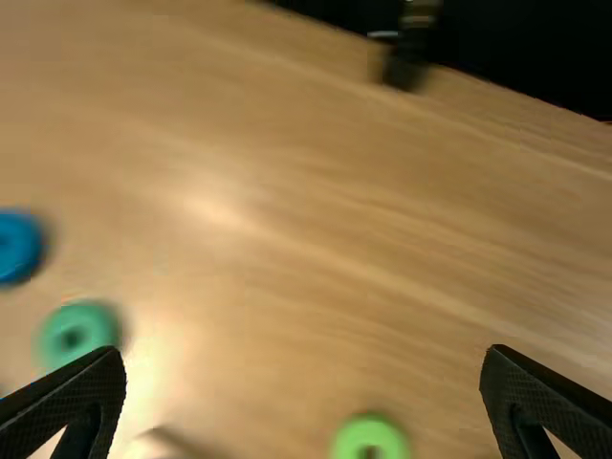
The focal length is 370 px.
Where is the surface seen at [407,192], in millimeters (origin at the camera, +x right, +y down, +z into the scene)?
(98, -35, 338)

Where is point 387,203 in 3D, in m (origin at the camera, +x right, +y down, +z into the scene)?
(0.079, -0.025, 0.335)

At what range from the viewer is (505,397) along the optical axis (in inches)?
3.28

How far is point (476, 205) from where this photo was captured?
334 mm

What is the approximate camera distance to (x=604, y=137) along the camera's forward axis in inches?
13.96

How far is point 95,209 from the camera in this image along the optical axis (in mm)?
334

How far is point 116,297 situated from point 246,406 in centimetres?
14.0

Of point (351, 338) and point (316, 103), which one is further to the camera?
point (316, 103)

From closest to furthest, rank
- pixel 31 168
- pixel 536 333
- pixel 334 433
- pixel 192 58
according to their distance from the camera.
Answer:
pixel 334 433 < pixel 536 333 < pixel 31 168 < pixel 192 58

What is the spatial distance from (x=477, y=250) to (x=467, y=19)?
9.31 inches

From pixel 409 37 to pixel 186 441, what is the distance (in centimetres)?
39.8

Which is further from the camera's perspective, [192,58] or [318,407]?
[192,58]

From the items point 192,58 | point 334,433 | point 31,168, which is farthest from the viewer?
point 192,58

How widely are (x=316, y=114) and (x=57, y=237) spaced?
262 millimetres

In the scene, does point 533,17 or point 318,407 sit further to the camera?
point 533,17

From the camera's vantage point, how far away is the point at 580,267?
317 millimetres

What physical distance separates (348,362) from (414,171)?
181mm

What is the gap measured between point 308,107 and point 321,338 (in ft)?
0.718

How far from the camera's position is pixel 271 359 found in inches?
11.63

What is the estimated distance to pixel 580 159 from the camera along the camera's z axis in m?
0.348

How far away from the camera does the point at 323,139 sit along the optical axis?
0.354 m

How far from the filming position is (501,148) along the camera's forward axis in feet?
1.153

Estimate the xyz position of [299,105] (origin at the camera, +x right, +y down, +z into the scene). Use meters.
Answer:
(0.000, -0.124, 0.365)
